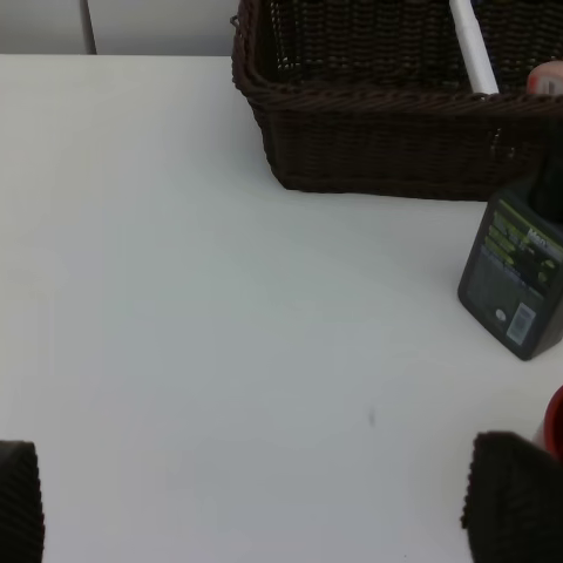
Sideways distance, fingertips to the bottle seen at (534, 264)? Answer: Estimate: 0.159m right.
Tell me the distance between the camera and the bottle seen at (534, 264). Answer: Somewhere near 0.386m.
